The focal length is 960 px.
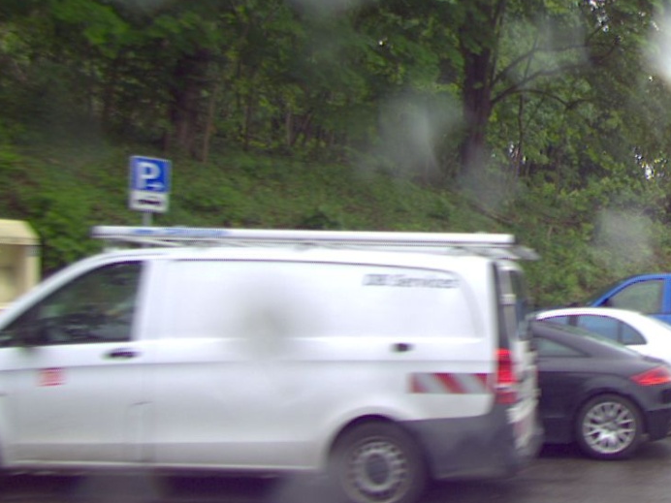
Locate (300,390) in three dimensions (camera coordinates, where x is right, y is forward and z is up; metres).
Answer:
(-0.22, 6.84, -0.93)

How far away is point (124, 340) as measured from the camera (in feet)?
23.8

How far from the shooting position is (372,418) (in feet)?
22.7

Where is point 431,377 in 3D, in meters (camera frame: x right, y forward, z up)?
(0.66, 6.58, -0.83)

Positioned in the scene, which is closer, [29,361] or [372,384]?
[372,384]

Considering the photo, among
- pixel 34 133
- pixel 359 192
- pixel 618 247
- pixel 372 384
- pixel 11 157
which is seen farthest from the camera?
pixel 618 247

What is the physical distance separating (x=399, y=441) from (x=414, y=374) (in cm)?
47

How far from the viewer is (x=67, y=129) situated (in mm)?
21486

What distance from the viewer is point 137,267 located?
761 centimetres

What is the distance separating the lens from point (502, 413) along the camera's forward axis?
6.47 metres

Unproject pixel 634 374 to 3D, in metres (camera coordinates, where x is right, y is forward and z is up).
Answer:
(2.88, 8.94, -1.14)

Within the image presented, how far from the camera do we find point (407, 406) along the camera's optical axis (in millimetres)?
6632

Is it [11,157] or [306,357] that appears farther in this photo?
[11,157]

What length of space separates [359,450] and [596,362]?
10.6 feet

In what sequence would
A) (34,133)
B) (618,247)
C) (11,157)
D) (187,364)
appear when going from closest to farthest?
(187,364)
(11,157)
(34,133)
(618,247)

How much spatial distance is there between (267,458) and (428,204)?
15.7 metres

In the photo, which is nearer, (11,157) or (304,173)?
(11,157)

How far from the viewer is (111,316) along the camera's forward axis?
7.52m

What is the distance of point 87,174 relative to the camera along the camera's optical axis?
58.5ft

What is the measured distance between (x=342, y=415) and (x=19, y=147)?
42.9 ft

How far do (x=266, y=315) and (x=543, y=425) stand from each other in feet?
8.61

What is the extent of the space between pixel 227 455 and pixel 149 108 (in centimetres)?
1678

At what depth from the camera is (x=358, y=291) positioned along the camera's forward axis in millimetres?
6893
